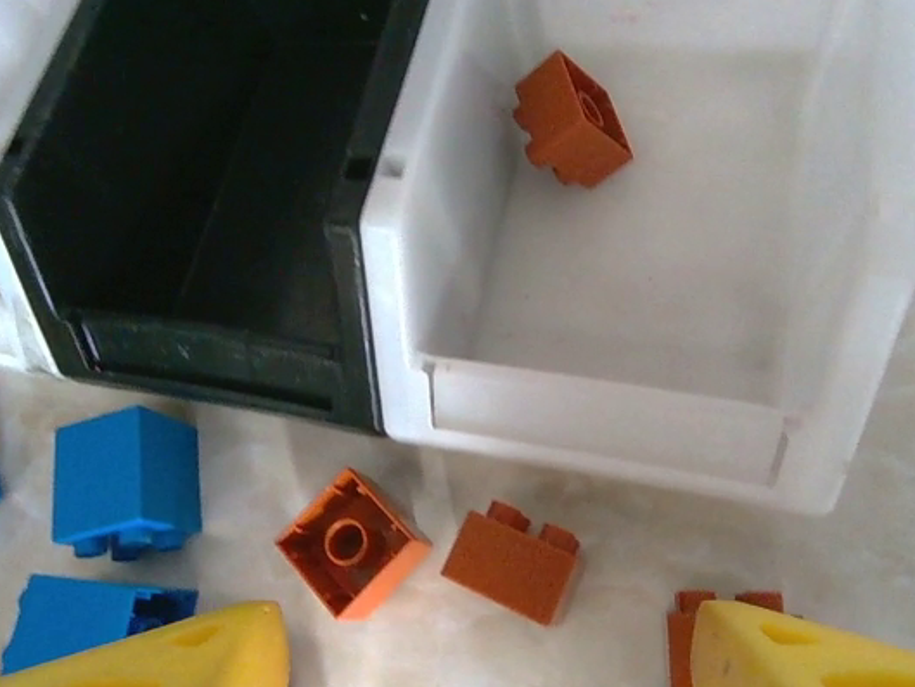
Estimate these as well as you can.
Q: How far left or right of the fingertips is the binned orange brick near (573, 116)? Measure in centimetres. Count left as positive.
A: -2.7
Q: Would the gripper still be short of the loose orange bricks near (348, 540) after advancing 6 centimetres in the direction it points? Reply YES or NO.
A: YES.
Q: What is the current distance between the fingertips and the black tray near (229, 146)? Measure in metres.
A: 0.250
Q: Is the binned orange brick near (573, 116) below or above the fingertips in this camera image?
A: Above.
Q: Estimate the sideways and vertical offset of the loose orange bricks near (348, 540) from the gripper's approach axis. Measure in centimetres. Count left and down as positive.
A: 4.1, 5.9
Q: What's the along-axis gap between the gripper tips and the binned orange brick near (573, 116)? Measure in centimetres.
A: 15.7
